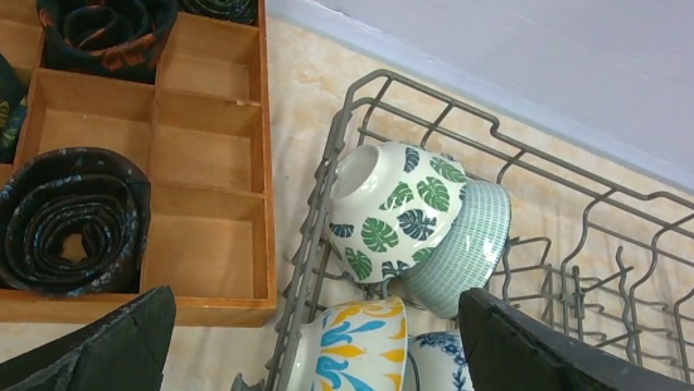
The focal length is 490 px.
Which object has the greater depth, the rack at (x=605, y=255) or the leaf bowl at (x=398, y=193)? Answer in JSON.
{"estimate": "rack"}
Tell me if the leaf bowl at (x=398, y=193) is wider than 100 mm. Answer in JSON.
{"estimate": false}
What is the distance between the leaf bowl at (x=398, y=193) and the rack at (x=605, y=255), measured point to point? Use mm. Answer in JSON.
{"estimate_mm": 329}
